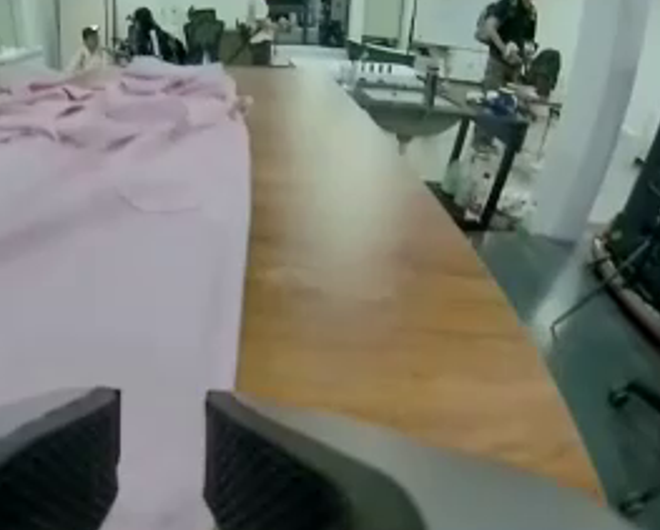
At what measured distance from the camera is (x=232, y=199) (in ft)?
1.064

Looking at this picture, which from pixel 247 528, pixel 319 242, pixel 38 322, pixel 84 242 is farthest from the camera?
pixel 319 242

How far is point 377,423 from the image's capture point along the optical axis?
0.198 m

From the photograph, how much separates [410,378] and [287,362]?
0.226ft

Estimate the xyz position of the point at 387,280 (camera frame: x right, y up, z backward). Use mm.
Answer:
(41, -11, -293)

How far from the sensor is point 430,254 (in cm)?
33.0

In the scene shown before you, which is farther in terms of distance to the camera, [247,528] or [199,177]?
[199,177]

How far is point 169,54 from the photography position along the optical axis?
11.026ft

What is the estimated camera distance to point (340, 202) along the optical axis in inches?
14.75

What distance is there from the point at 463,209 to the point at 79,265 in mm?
2023

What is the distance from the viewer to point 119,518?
0.124 meters

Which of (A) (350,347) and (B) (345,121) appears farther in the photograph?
(B) (345,121)

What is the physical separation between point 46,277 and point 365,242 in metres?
0.246

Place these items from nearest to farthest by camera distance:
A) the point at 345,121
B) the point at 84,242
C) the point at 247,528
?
the point at 247,528
the point at 84,242
the point at 345,121

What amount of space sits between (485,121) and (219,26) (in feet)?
11.467

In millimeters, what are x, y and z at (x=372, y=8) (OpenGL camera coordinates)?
(1031, 4192, -5901)

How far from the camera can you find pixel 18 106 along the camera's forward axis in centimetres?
43.4

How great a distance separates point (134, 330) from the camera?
19.0cm

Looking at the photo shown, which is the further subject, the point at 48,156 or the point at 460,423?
the point at 48,156

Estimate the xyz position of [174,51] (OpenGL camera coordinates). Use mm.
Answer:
(-1481, 2261, -3363)

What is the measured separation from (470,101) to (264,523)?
2.084 meters

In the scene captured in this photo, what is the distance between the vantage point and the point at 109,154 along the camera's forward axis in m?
0.356

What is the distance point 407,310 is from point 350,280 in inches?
1.75
